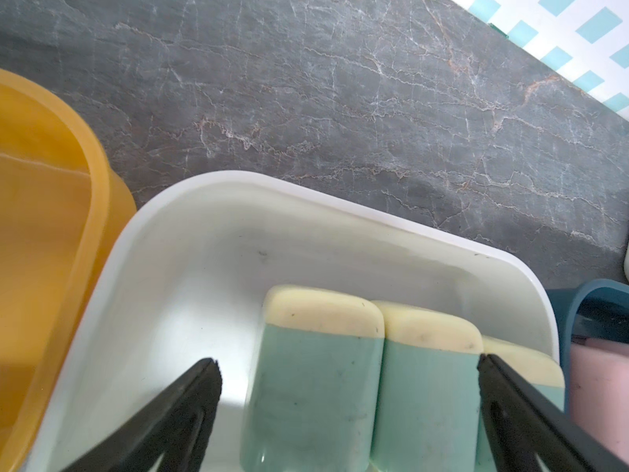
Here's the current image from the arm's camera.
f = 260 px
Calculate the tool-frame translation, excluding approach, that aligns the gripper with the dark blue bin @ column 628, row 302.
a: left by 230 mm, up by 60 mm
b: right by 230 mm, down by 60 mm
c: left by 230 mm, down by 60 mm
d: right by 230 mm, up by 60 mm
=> b: right by 230 mm, down by 60 mm
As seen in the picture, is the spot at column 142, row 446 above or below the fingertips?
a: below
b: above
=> a: below
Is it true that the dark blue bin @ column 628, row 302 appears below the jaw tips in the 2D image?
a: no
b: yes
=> a: no
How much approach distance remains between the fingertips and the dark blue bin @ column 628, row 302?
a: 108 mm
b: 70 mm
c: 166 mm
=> a: 108 mm
